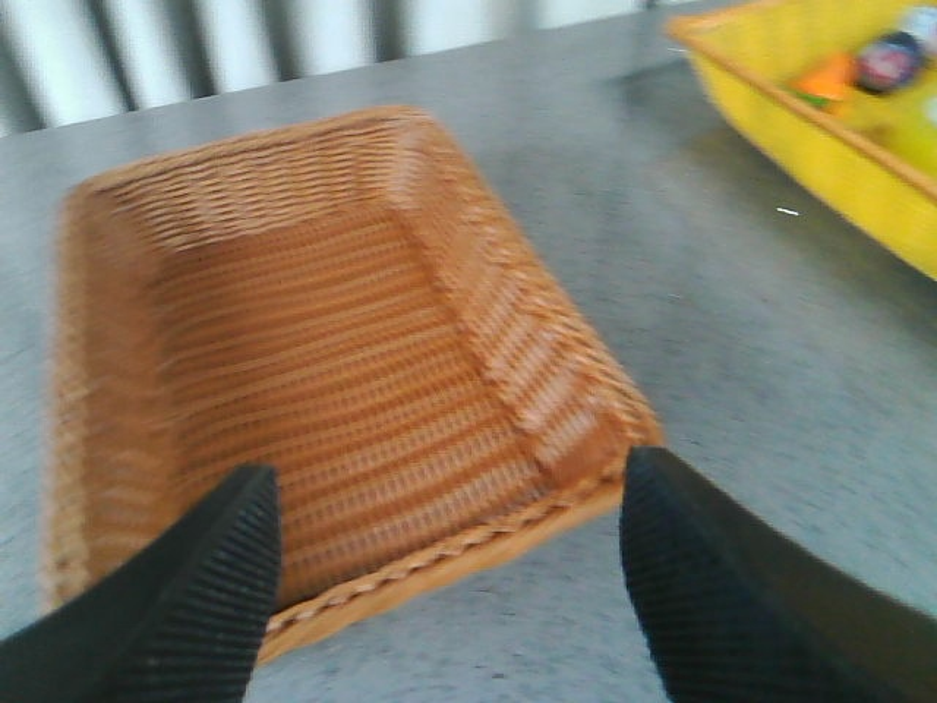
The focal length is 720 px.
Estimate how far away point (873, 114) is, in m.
0.562
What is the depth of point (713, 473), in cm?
36.1
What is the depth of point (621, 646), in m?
0.305
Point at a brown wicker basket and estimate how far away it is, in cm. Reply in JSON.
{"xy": [314, 300], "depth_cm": 44.2}
